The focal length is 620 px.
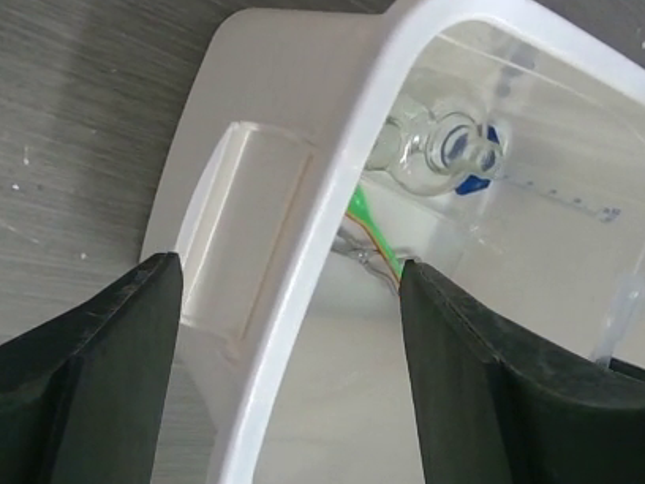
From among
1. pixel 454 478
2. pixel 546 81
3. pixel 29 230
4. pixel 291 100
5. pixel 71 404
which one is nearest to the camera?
pixel 71 404

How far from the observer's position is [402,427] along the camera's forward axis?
0.370m

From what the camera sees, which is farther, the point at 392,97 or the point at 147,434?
the point at 392,97

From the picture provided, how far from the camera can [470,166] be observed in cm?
40.4

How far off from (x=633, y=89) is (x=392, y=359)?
0.257m

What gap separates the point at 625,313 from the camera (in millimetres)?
433

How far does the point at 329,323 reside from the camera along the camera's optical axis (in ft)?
1.560

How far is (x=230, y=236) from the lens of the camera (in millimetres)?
232

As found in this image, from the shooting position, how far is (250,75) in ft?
0.931

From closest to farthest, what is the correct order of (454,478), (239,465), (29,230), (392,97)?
1. (454,478)
2. (392,97)
3. (239,465)
4. (29,230)

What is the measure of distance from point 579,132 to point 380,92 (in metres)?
0.287

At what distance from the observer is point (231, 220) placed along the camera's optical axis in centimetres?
23.0

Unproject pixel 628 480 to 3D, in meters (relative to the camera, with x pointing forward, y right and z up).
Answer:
(0.056, 0.027, -0.021)

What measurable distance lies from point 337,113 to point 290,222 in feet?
0.128

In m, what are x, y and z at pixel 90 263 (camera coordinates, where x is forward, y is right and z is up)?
(0.354, -0.134, -0.012)

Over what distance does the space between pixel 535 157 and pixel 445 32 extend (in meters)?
0.291

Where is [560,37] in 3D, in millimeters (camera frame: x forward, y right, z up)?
(231, 90, 77)

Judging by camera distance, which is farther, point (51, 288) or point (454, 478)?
point (51, 288)

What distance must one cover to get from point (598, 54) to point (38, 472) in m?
0.249

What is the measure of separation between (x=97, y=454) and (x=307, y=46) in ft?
0.659

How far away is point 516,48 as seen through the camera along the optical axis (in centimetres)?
24.0

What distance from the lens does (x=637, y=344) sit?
42.6 centimetres

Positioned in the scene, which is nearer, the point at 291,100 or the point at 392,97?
the point at 392,97
